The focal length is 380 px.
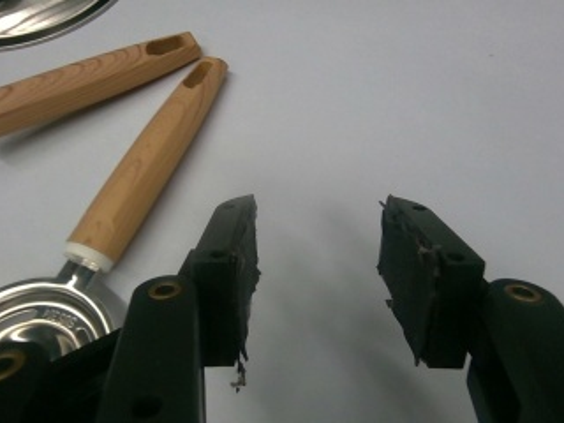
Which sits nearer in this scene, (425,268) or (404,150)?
(425,268)

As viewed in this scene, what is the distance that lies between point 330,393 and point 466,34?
206 millimetres

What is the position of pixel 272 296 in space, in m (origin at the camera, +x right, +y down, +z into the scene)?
(-0.004, 0.033, 0.148)

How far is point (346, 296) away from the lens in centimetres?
14.6

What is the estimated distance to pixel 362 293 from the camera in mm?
147

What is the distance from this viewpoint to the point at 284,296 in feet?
0.483

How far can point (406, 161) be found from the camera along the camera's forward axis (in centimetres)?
17.6

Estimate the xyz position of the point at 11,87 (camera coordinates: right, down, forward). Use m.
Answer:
(-0.126, -0.058, 0.177)

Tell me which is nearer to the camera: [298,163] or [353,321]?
[353,321]

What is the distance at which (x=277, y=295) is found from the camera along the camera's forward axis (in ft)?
0.486

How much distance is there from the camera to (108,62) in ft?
0.629

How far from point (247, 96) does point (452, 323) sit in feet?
0.526

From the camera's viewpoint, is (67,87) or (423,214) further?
(67,87)

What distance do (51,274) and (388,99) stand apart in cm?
17.6

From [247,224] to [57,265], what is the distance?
11.2 centimetres

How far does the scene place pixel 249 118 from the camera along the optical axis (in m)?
0.194

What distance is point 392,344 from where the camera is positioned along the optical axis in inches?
5.38

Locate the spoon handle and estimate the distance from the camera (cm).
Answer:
(145,159), 16.1 cm
